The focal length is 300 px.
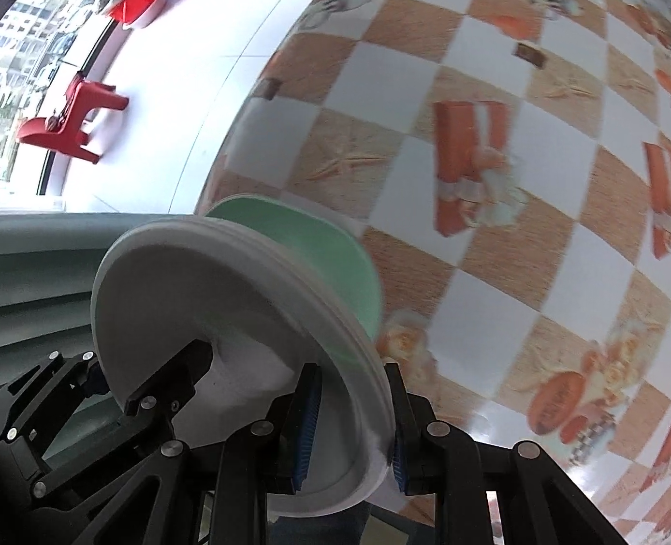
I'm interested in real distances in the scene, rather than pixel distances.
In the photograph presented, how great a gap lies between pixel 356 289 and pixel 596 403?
206mm

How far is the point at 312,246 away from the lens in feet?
0.62

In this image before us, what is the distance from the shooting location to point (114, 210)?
1.07m

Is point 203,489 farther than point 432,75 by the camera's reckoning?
No

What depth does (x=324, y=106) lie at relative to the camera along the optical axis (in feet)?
0.62

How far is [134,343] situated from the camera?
0.12 m

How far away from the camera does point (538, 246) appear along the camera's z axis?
0.514ft

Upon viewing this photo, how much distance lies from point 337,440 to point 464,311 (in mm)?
111

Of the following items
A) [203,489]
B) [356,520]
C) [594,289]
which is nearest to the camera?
[203,489]

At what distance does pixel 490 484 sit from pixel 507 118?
0.673ft

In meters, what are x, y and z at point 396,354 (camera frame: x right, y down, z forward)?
(0.039, 0.053, 0.186)

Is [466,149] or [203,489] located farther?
[466,149]

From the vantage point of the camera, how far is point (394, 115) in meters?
0.18

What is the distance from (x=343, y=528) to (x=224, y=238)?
16.58 inches

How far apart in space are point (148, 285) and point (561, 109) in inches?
10.76

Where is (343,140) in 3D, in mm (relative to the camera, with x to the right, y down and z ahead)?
(5, -90, 188)

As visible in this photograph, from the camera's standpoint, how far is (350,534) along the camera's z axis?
293 mm

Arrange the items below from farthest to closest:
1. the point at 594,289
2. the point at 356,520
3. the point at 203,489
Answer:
1. the point at 356,520
2. the point at 594,289
3. the point at 203,489

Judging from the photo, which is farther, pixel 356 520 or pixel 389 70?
pixel 356 520

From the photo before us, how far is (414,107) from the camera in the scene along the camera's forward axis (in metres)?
0.17

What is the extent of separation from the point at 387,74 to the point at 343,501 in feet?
0.83

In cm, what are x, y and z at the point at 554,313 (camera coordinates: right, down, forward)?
(14.2, 2.4, 15.4)

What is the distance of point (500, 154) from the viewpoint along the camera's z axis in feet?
0.53
